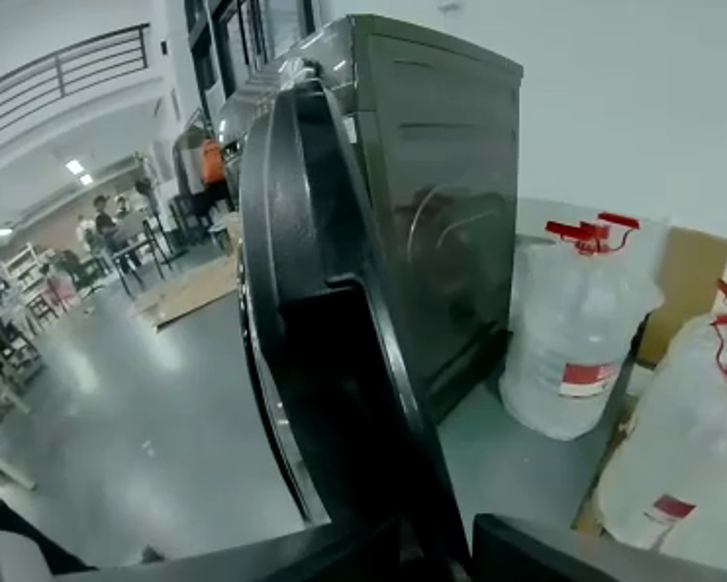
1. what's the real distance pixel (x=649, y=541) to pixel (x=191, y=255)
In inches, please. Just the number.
181.5
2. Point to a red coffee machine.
Red coffee machine not found
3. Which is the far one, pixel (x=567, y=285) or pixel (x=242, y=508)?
pixel (x=242, y=508)
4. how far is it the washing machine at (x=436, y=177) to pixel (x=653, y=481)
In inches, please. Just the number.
25.8
